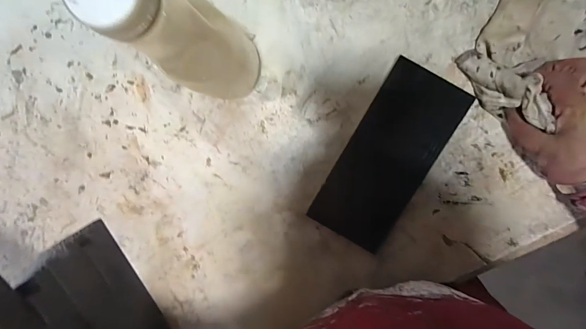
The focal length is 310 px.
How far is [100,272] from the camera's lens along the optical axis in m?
0.367

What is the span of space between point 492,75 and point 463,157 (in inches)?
3.70

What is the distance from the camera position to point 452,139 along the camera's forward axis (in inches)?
13.95

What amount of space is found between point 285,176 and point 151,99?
0.188m

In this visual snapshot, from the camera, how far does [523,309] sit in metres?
1.249

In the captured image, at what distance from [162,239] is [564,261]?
1.358 metres

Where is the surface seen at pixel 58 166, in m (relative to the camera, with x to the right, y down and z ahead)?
(-0.300, 0.003, 0.398)

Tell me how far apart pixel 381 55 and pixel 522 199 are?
0.232m

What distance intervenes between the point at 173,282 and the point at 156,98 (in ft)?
0.782

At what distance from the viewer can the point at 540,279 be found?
1.191m

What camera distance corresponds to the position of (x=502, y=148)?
0.352 meters

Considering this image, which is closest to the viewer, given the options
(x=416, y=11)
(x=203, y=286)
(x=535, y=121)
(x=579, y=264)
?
(x=535, y=121)

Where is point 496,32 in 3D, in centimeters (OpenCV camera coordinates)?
(21.0, -13.6, 32.1)

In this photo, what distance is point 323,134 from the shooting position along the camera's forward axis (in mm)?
365

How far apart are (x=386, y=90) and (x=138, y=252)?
36.7 centimetres

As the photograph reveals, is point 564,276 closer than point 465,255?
No

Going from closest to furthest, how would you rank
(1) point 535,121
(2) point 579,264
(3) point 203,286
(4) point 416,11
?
(1) point 535,121, (4) point 416,11, (3) point 203,286, (2) point 579,264

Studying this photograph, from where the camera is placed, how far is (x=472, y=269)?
1.209 ft

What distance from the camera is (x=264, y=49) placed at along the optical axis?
1.174ft

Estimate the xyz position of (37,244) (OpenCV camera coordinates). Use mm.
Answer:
(-343, 108, 418)

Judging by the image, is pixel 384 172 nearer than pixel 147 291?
Yes

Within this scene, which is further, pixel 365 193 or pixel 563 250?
pixel 563 250

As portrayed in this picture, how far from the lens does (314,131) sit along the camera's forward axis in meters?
0.366
